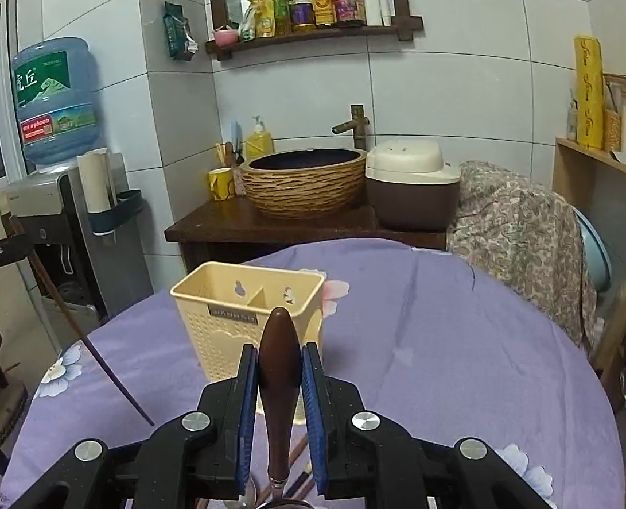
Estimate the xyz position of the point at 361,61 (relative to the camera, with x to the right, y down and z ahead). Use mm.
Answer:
(180, -657, 1078)

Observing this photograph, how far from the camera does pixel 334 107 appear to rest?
1.17 m

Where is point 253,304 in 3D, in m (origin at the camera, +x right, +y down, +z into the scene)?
(-0.065, 0.055, 0.379)

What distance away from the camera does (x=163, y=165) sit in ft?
3.19

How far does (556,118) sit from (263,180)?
1059 mm

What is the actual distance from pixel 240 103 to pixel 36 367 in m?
1.24

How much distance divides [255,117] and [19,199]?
868mm

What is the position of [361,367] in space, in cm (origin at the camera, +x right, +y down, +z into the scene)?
(6.3, 14.1, 42.4)

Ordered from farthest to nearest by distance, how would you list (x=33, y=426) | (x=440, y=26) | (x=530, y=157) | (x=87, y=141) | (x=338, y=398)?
1. (x=530, y=157)
2. (x=440, y=26)
3. (x=87, y=141)
4. (x=33, y=426)
5. (x=338, y=398)

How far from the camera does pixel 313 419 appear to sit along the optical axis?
0.268 feet

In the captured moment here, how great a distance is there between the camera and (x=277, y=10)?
0.98 m

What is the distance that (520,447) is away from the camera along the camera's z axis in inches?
11.10

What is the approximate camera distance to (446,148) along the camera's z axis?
45.02 inches

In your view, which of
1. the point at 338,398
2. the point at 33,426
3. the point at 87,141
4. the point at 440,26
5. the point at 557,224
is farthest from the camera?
the point at 440,26

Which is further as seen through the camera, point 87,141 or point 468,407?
point 87,141

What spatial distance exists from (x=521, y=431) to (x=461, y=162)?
3.403 feet

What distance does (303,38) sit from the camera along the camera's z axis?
1.03 metres

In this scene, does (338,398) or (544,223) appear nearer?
(338,398)

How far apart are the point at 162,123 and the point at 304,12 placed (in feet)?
1.92

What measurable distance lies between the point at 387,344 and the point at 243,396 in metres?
0.40

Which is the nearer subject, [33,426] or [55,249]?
[33,426]

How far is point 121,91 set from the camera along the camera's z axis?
2.902 ft

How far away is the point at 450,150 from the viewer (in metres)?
1.14
